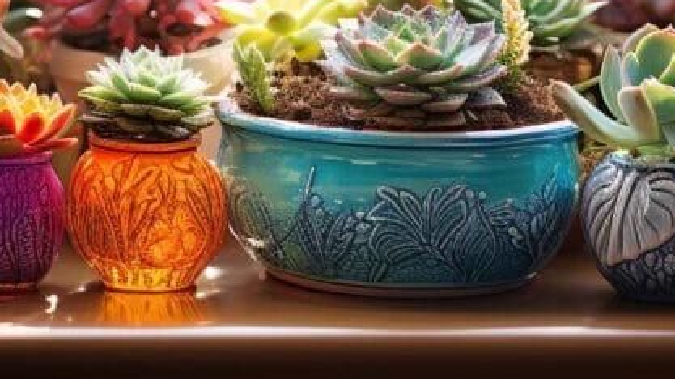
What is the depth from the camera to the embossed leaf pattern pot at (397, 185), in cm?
93.8
